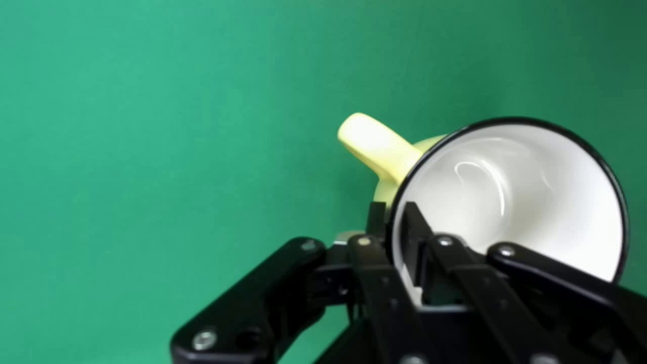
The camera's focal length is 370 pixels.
Operator: Distance of the surface at (289,143) from camera < 60 cm? (Y/N)
Robot: Y
Operator: Checking: how far is the surface at (553,72) from my camera right now?
Robot: It's roughly 25.4 cm from the lens.
Operator: If you measured straight from the surface at (439,90) to the surface at (57,38) with a ruler, what would you get?
Robot: Approximately 26.7 cm.
Operator: Taking depth into account, what's the distance between the surface at (366,186) and the surface at (553,72)?
Robot: Just about 14.9 cm.
Operator: For this image, determine the depth of the surface at (175,15).
Robot: That's 25.5 cm.
